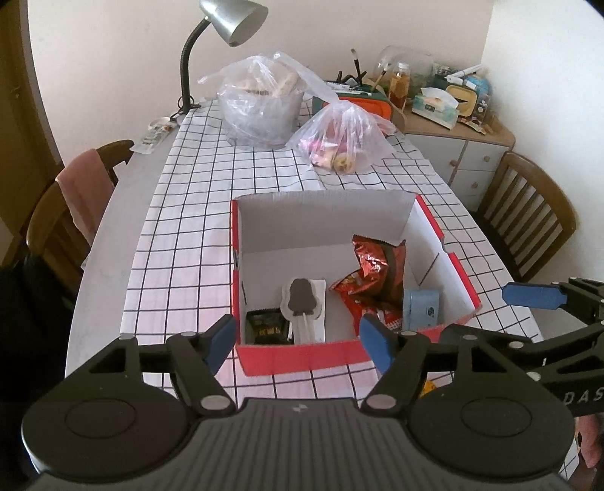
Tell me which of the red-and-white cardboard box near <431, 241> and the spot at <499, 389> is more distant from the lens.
The red-and-white cardboard box near <431, 241>.
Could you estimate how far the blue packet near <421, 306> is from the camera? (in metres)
0.337 m.
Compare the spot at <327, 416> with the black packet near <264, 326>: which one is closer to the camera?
The spot at <327, 416>.
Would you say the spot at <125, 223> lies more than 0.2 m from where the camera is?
Yes.
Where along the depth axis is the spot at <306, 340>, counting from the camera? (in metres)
0.325 m.
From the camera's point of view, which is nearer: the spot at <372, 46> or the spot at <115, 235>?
The spot at <115, 235>.
